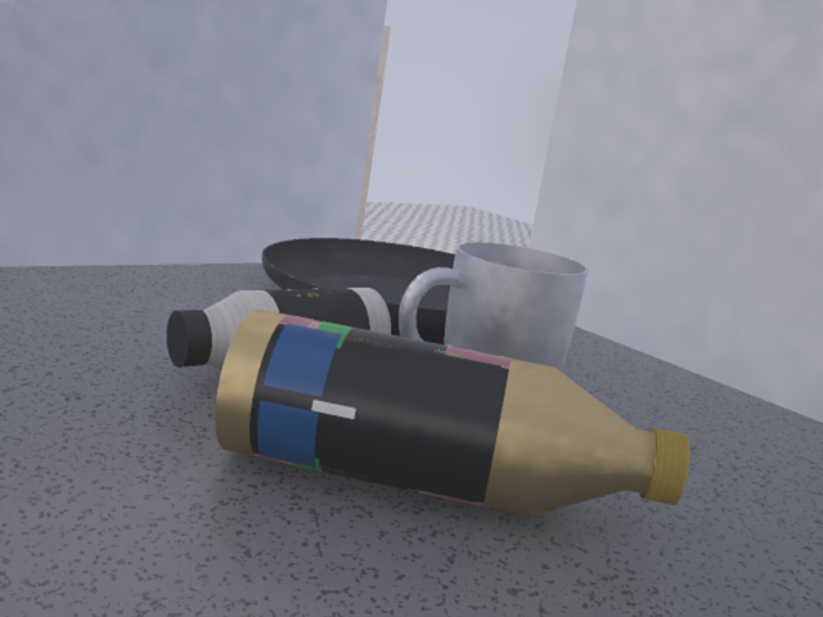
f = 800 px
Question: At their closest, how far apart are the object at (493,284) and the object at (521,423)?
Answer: approx. 8 centimetres

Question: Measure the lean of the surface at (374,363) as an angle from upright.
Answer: approx. 55°

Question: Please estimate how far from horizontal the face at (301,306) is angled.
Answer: approx. 35°

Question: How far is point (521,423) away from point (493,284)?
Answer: approx. 15 centimetres

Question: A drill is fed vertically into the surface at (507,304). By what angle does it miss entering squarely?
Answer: approx. 89°

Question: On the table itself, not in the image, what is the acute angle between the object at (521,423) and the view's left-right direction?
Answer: approx. 9°

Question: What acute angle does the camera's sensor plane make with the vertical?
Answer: approx. 15°

